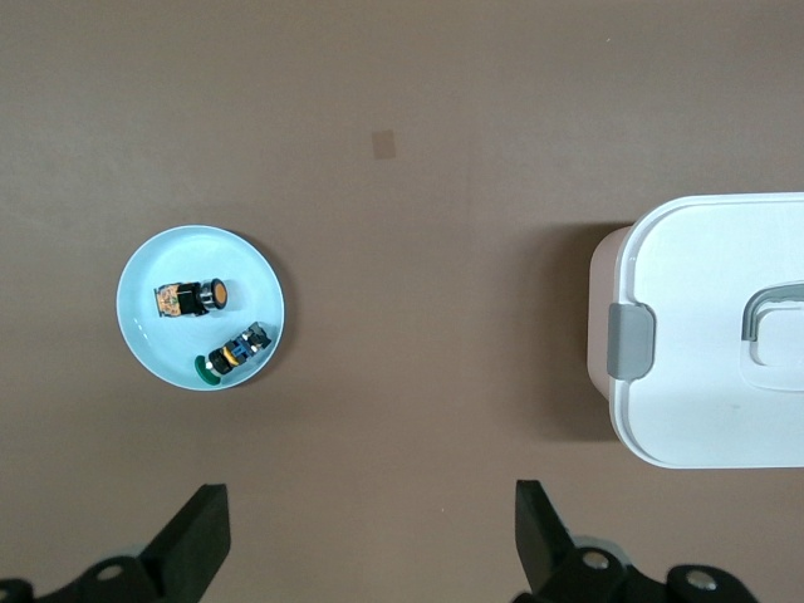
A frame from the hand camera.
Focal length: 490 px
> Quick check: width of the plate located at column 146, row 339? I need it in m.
0.188 meters or so.
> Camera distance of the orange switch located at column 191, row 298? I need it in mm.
About 520 millimeters.
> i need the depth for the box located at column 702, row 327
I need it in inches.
Approximately 16.4 inches.
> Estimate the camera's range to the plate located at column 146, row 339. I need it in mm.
Around 559 millimeters.
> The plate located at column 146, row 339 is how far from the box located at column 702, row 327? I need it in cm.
My estimate is 57.3 centimeters.
